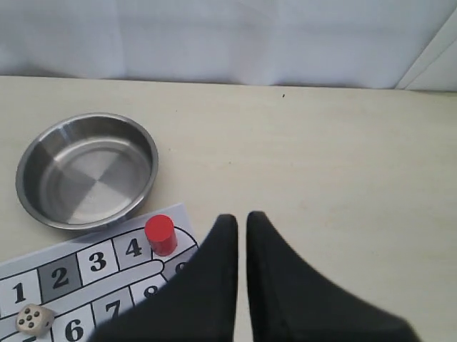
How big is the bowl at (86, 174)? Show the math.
Real span ≈ 17.9 cm
Edges: (16, 172), (156, 172)
Span in pixels = 156 - 16 = 140 px
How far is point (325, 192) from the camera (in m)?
0.514
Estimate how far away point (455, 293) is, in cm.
44.4
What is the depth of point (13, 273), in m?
0.435
